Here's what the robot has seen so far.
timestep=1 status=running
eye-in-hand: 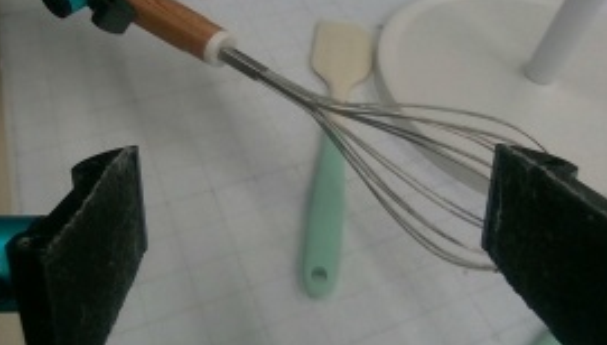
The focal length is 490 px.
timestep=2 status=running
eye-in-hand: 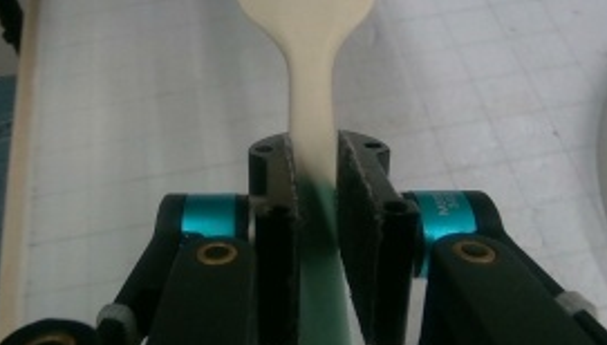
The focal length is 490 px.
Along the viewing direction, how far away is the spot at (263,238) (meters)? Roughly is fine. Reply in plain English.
Its depth is about 0.07 meters.
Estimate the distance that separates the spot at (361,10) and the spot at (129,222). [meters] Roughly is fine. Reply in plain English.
I get 0.12 meters.
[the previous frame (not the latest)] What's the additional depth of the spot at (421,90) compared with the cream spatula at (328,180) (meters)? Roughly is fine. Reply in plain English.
That's about 0.04 meters.
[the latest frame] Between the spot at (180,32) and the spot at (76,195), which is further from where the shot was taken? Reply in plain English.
The spot at (180,32).
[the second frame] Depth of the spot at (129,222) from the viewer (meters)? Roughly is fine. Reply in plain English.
Close to 0.19 meters.
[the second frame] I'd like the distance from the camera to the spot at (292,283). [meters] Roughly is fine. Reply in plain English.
0.07 meters from the camera.
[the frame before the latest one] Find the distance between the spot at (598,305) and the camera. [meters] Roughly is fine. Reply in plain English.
Looks like 0.08 meters.
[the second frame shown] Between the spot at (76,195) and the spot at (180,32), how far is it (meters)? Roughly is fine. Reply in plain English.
About 0.09 meters, straight-line.
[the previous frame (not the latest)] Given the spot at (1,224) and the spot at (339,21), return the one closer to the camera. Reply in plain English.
The spot at (1,224) is closer to the camera.
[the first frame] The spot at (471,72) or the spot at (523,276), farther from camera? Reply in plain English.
The spot at (471,72).
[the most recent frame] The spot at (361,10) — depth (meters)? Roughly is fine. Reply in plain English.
Looks like 0.12 meters.
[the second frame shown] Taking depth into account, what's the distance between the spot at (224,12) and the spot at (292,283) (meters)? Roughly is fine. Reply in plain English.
Approximately 0.19 meters.
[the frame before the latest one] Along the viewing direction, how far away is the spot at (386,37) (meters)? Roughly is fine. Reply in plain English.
0.33 meters or so.
